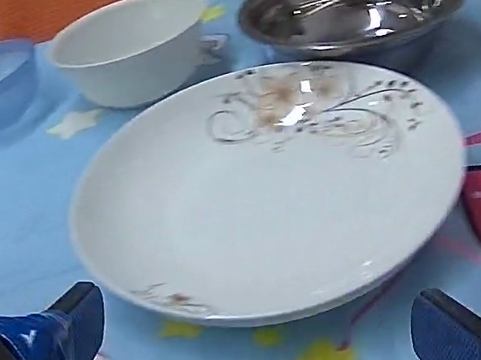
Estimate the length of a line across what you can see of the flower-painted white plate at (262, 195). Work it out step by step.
Real size ≈ 16.6 cm
Edges: (72, 237), (464, 152)
Size in pixels = √((464 - 72)² + (237 - 152)²) = 401 px
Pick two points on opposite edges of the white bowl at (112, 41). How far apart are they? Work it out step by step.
Real size ≈ 8.7 cm
Edges: (68, 76), (200, 27)
Size in pixels = √((200 - 68)² + (76 - 27)²) = 141 px
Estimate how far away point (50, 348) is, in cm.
9.9
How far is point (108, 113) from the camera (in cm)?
39.6
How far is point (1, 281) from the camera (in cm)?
27.6
